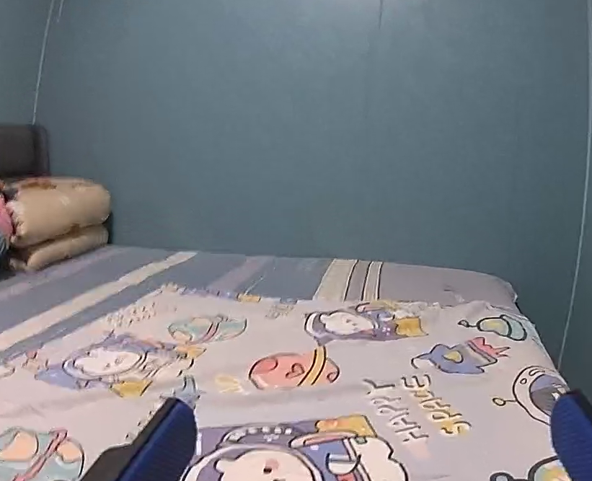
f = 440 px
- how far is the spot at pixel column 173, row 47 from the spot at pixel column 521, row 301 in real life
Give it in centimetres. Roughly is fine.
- It's about 189 centimetres.
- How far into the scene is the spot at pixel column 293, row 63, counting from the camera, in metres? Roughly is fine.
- It's about 1.74 metres away.
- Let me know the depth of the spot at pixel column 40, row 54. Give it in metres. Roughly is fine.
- Roughly 2.10 metres from the viewpoint.
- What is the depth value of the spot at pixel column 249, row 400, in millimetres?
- The camera is 659 millimetres from the spot at pixel column 249, row 400.
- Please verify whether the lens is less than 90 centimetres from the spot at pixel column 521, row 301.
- no
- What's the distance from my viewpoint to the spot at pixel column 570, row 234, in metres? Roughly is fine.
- 1.51 metres.
